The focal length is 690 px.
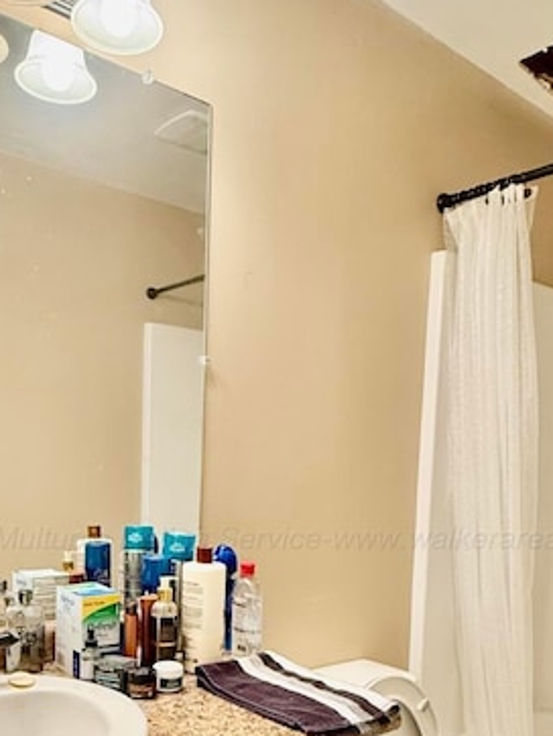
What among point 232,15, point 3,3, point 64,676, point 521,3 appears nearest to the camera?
point 64,676

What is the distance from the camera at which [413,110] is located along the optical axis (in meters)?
2.04

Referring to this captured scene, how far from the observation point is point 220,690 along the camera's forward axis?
1083 millimetres

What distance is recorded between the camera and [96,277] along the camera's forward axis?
4.53 feet

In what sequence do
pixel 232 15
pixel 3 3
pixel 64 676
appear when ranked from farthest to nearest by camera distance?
pixel 232 15, pixel 3 3, pixel 64 676

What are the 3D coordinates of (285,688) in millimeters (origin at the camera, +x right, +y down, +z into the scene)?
(17, 565, 1113)

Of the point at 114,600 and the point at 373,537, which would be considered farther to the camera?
the point at 373,537

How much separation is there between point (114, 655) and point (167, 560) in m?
0.22

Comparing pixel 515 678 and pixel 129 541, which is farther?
pixel 515 678

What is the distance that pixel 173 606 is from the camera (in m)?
1.21

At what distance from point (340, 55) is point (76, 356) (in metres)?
1.01

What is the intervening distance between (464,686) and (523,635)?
0.22m

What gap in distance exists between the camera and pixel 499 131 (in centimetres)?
232

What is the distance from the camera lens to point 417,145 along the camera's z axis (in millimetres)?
2041

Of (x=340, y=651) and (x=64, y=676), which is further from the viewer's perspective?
(x=340, y=651)

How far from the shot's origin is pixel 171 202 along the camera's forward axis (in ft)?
4.95

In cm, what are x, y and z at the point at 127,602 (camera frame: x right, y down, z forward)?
(-28, 44, 121)

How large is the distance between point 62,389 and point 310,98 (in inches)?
36.2

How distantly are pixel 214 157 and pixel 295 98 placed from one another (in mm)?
288

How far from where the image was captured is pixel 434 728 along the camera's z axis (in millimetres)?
1552

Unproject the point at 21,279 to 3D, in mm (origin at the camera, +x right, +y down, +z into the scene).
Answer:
(-458, -139, 1266)

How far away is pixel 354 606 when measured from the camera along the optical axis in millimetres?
1751

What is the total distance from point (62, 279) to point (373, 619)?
1.17 m
